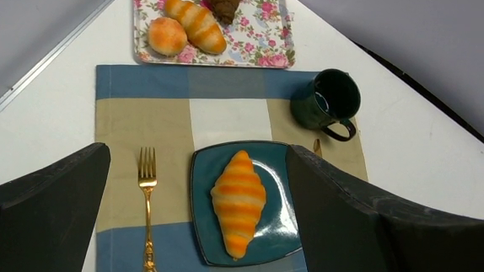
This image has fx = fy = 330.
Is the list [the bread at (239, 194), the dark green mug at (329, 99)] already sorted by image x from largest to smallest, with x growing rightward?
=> no
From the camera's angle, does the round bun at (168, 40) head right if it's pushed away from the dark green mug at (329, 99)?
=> no
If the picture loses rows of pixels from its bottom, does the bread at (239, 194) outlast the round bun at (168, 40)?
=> no
